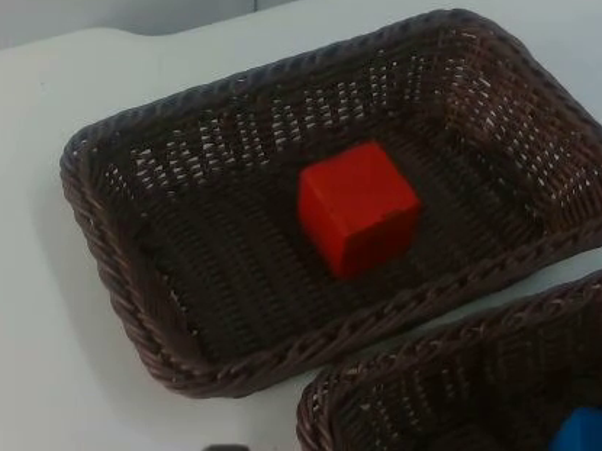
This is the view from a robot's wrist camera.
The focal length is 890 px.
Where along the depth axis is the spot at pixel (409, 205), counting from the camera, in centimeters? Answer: 48.8 cm
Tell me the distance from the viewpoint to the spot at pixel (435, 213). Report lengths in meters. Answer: 0.554 m
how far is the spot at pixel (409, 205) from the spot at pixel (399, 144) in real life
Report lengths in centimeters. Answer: 11.0 cm
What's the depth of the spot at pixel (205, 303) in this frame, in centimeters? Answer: 50.6 cm
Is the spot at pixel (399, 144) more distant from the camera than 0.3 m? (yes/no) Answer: yes
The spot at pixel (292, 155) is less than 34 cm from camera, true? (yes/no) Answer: no
